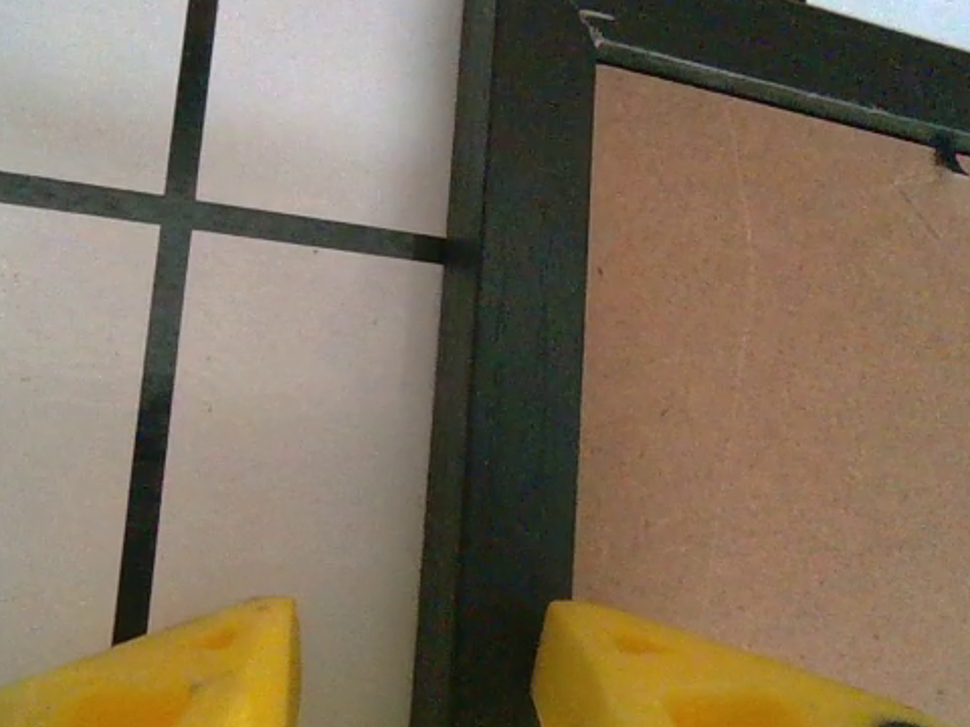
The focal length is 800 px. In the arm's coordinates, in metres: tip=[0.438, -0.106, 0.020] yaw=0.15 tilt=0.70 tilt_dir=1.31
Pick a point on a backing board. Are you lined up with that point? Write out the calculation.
Backing board: pixel (825, 382)
Going straight down, the gripper lands at: (425, 638)
Offset right in the image: about 0.066 m
Offset up in the image: about 0.034 m
Image right, in the arm's axes = (cos(yaw), sin(yaw)) = (cos(0.15), sin(0.15)) = (0.989, 0.149)
Image up, in the arm's axes = (-sin(yaw), cos(yaw)) = (-0.149, 0.989)
Move = offset right * image right + offset up * image up = 0.066 * (0.989, 0.149) + 0.034 * (-0.149, 0.989) = (0.060, 0.043) m
Goal = tip + move = (0.438, -0.106) + (0.060, 0.043) = (0.498, -0.063) m
Distance to move = sqrt(0.060^2 + 0.043^2) = 0.074 m
Lined up (within 0.02 m)? 0.074 >= 0.02, so no
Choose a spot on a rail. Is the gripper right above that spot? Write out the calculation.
Rail: pixel (508, 362)
Going straight down, the gripper lands at: (425, 638)
Offset right in the image: about 0.009 m
Offset up in the image: about 0.033 m
Image right, in the arm's axes = (cos(yaw), sin(yaw)) = (cos(0.15), sin(0.15)) = (0.989, 0.149)
Image up, in the arm's axes = (-sin(yaw), cos(yaw)) = (-0.149, 0.989)
Move = offset right * image right + offset up * image up = 0.009 * (0.989, 0.149) + 0.033 * (-0.149, 0.989) = (0.004, 0.034) m
Goal = tip + move = (0.438, -0.106) + (0.004, 0.034) = (0.442, -0.072) m
Distance to move = sqrt(0.004^2 + 0.034^2) = 0.034 m
Lined up (within 0.02 m)? 0.034 >= 0.02, so no
